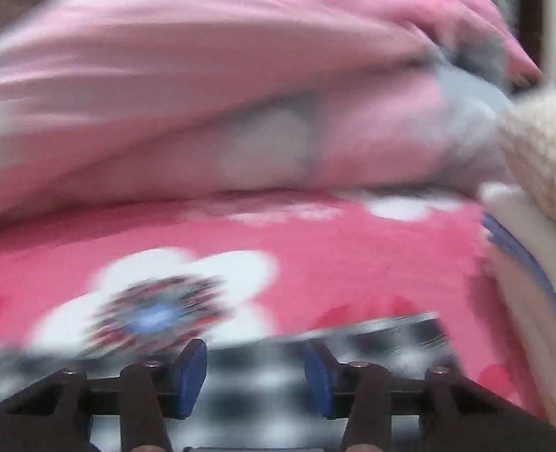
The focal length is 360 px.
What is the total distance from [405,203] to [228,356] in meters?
0.356

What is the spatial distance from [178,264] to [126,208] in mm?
168

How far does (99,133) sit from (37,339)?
261mm

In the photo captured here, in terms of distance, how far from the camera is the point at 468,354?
27.8cm

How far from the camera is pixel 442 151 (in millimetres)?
501

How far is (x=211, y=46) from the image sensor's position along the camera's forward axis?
1.241 ft

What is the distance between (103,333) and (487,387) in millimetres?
331

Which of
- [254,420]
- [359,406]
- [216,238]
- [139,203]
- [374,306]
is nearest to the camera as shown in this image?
[359,406]

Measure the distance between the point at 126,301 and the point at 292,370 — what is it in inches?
6.92

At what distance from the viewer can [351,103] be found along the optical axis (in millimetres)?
487

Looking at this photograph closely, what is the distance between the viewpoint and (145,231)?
1.450 ft

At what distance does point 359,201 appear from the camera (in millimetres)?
512

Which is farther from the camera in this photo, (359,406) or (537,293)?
(537,293)

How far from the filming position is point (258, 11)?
36.3 cm

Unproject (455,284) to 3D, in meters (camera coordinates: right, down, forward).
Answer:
(0.192, 0.059, 0.363)

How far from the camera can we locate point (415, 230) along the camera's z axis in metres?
0.454

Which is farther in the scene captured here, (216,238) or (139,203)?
(139,203)

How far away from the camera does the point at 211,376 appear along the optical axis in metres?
0.253

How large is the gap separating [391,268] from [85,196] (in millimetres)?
436

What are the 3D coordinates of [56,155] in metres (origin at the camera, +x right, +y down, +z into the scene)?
(-0.287, -0.099, 0.419)

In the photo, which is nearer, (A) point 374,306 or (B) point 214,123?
(A) point 374,306

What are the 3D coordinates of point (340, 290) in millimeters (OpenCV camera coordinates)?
(61, 62, 353)

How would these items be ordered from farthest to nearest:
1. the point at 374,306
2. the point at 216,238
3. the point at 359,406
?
the point at 216,238, the point at 374,306, the point at 359,406
